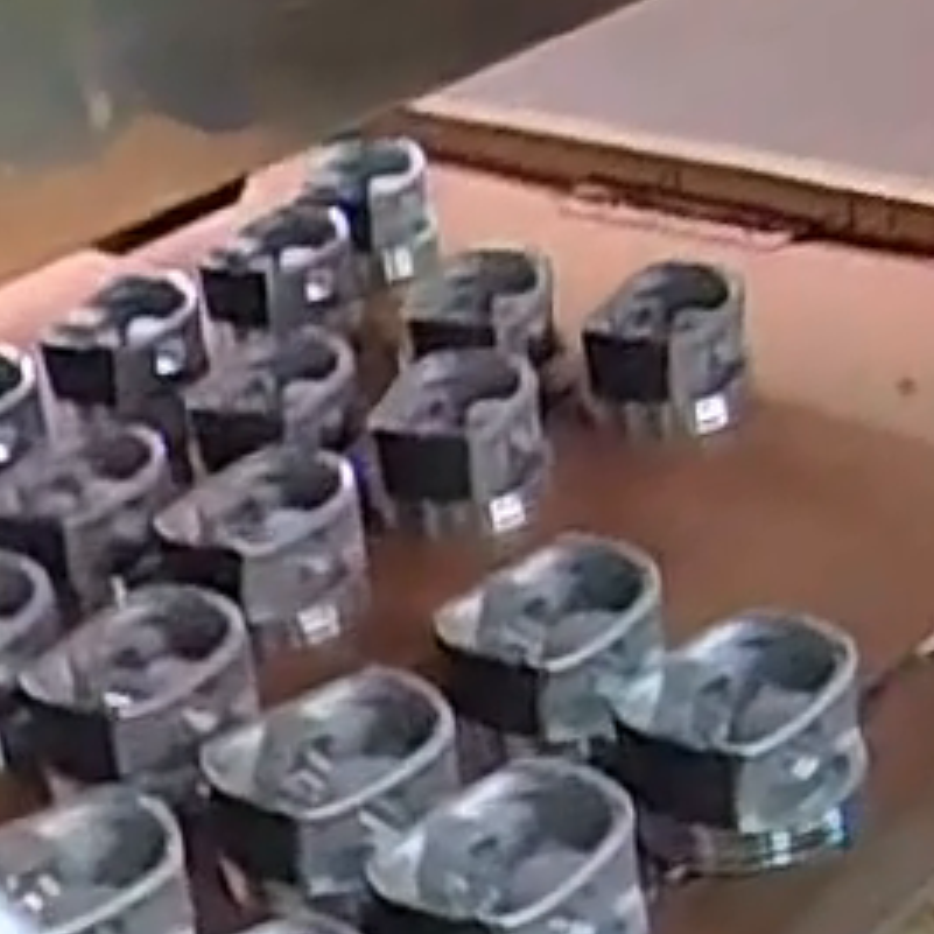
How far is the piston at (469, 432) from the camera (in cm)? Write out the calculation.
Opposite edges: (458, 349), (458, 534)
Actual size ≈ 7.4 cm
Size in pixels = 534 − 349 = 185 px
Focal length ≈ 2090 px
Distance from the camera = focal length × actual size ÷ size in pixels = 2090 × 7.4 ÷ 185 = 83.6 cm
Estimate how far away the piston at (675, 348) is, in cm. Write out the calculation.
Opposite edges: (665, 259), (665, 436)
Actual size ≈ 7.5 cm
Size in pixels = 436 − 259 = 177 px
Distance from the camera = focal length × actual size ÷ size in pixels = 2090 × 7.5 ÷ 177 = 88.6 cm
